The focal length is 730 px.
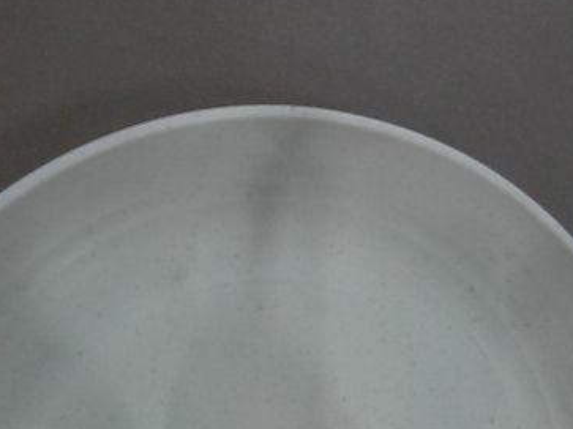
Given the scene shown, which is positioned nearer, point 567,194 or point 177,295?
point 177,295

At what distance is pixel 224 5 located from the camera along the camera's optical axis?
189mm

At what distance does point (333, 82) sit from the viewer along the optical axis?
0.637 ft

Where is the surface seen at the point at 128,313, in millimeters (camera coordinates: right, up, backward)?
(-37, -23, -172)

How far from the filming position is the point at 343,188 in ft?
0.583

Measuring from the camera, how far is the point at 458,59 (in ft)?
0.666

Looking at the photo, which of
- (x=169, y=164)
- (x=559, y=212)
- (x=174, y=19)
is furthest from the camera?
(x=559, y=212)

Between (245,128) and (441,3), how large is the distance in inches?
2.96

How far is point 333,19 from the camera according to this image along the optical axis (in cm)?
19.5

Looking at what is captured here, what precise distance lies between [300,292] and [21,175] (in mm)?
73

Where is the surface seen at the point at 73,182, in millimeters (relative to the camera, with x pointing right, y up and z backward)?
(-46, 7, -156)

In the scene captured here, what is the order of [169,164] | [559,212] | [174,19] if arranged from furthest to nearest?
[559,212]
[174,19]
[169,164]

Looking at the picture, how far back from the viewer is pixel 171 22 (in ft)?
0.608

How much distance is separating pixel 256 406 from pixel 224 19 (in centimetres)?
9.8

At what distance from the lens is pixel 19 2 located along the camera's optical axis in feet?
0.581

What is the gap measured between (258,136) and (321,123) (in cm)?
1.5

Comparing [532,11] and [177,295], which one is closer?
[177,295]

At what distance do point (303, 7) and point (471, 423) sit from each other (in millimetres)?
117

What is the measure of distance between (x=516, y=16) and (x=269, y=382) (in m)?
0.122

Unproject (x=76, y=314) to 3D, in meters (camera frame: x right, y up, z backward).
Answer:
(-0.048, -0.023, -0.167)

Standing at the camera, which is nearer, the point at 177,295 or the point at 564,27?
the point at 177,295

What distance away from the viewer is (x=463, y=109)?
202mm

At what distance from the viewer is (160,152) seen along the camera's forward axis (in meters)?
0.161
